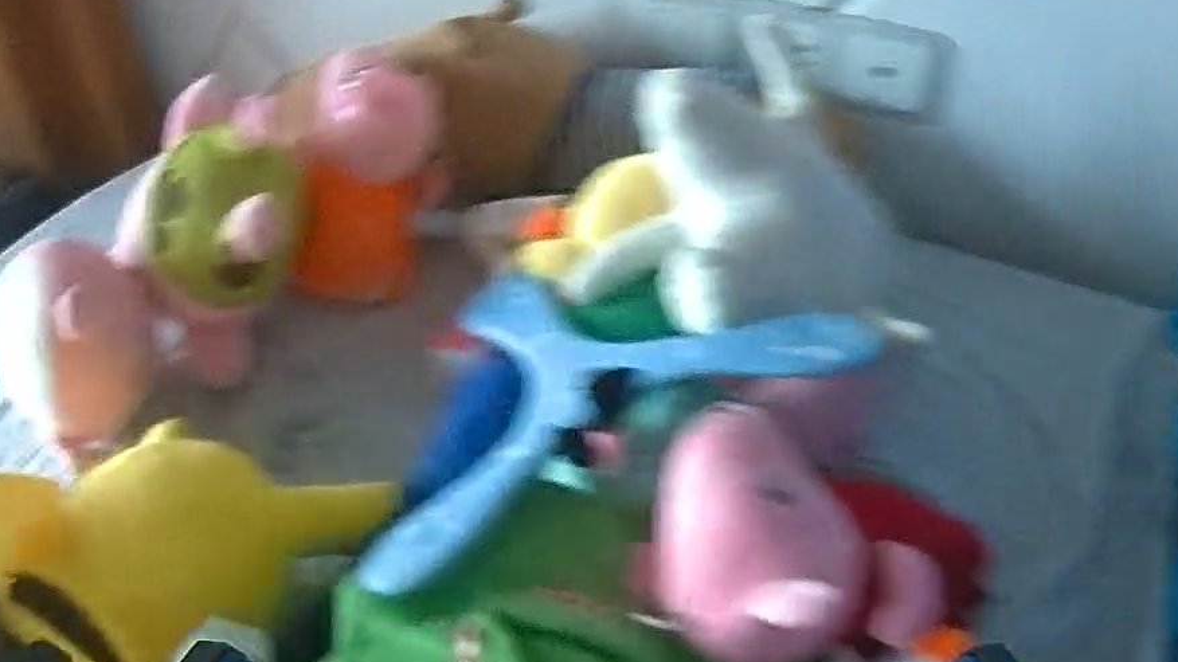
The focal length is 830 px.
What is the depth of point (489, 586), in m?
0.342
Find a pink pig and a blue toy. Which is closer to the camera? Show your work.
Pink pig: at (763, 571), depth ≈ 33.0 cm
Blue toy: at (517, 317), depth ≈ 48.4 cm
Compare the depths: 33.0 < 48.4
Closer to the camera: pink pig
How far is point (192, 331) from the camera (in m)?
0.552
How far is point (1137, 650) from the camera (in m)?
0.409
